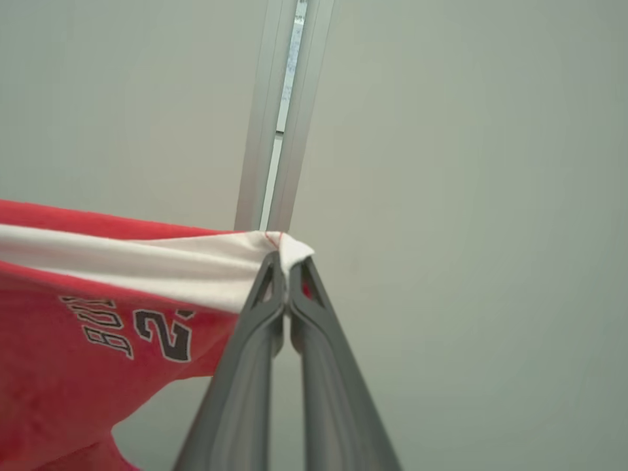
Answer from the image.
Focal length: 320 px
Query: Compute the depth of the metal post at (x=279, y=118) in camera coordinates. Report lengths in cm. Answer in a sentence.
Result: From where the picture was taken, the metal post at (x=279, y=118) is about 42.2 centimeters away.
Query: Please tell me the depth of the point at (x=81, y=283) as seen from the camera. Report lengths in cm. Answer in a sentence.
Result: From where the picture was taken, the point at (x=81, y=283) is about 11.3 centimeters away.
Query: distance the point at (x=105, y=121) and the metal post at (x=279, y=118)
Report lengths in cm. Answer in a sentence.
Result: The distance separating the point at (x=105, y=121) and the metal post at (x=279, y=118) is roughly 24.5 centimeters.
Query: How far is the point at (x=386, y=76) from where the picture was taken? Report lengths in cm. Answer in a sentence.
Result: By my estimate, the point at (x=386, y=76) is 42.4 centimeters from the camera.
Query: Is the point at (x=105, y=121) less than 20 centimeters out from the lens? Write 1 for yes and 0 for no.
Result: 0
